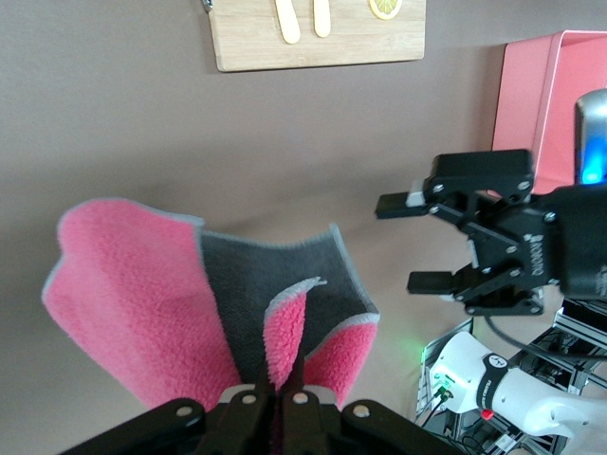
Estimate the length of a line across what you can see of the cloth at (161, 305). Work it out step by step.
True size ≈ 17.9 cm
Opposite edges: (43, 291), (375, 332)
Apparent size = √((375 - 43)² + (332 - 291)²) = 335 px
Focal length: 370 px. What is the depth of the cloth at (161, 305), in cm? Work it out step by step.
Depth = focal length × true size / apparent size = 370 × 17.9 / 335 = 19.8 cm
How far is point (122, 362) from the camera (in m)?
0.18
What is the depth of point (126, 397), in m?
0.48
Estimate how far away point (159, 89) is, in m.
0.40
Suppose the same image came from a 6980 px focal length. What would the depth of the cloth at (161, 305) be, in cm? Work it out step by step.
Depth = focal length × true size / apparent size = 6980 × 17.9 / 335 = 373.0 cm
